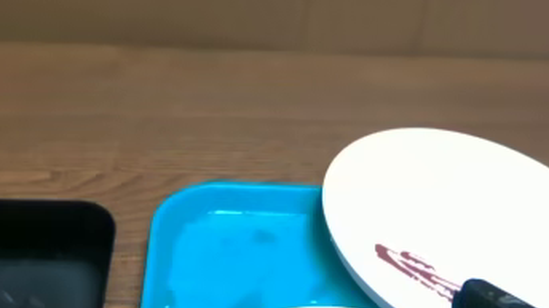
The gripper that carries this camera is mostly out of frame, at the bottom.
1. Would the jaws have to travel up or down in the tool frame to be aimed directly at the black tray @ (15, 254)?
down
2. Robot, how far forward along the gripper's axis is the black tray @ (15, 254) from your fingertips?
0.175m
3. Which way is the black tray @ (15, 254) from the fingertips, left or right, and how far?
0.112m left
